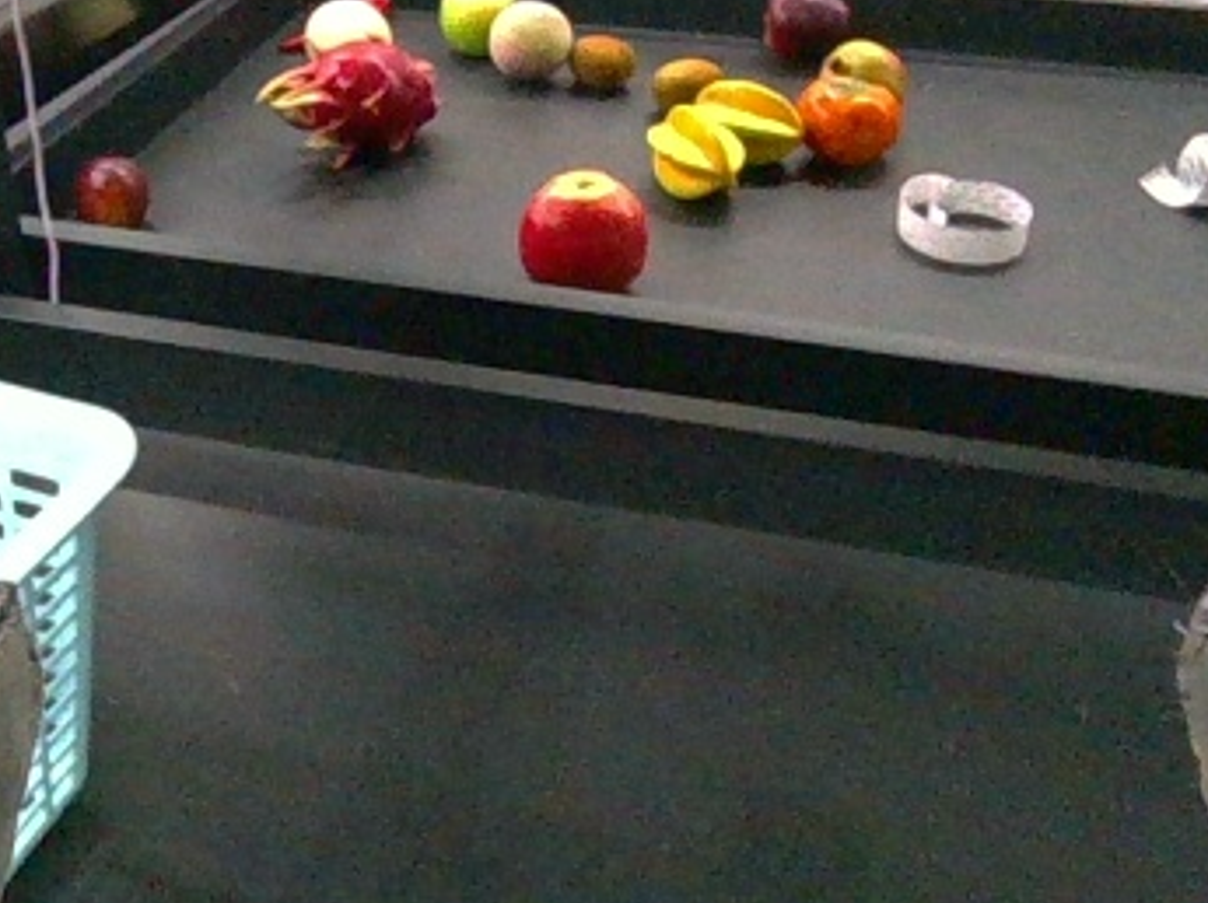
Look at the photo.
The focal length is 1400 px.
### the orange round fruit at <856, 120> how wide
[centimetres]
8 centimetres

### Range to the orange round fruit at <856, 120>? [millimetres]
1160 millimetres

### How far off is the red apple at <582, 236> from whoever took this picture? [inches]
38 inches

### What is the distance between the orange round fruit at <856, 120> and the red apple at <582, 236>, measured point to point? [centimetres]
32 centimetres

